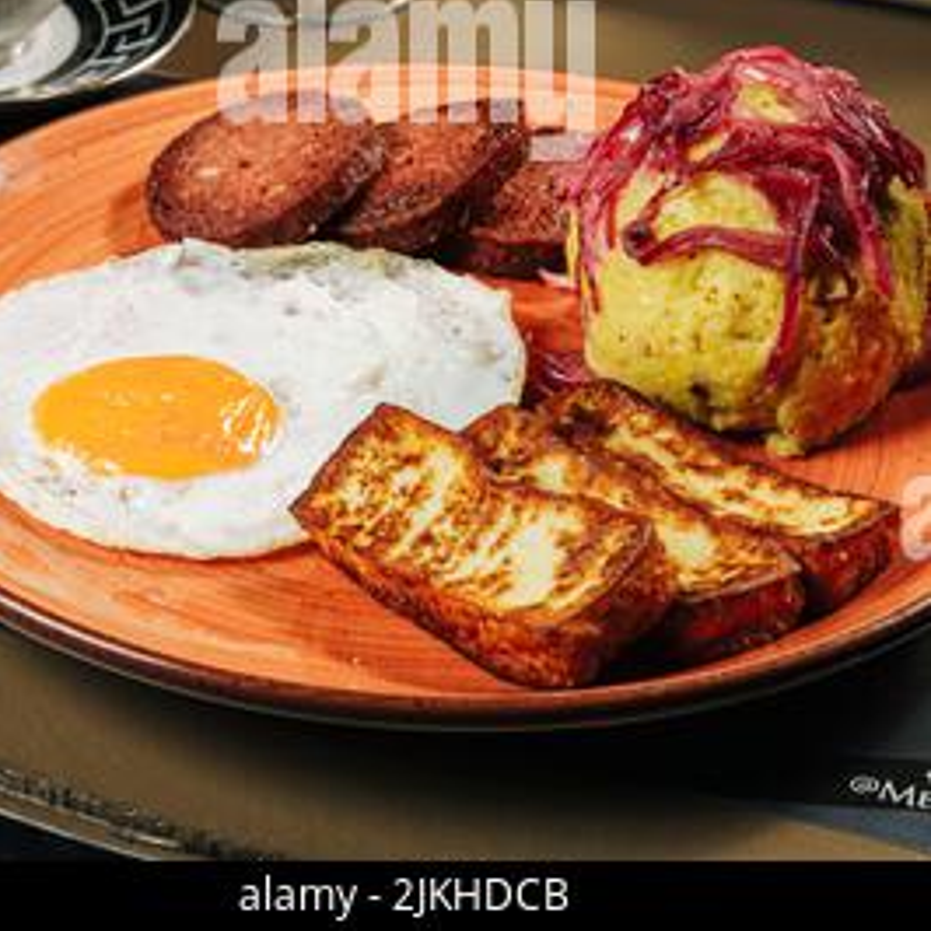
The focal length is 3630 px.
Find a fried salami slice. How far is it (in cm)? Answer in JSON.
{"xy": [264, 173], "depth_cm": 78.0}
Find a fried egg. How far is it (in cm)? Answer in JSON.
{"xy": [208, 383], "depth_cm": 71.8}
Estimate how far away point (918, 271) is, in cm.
74.0
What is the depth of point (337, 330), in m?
0.735
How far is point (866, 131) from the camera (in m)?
0.739
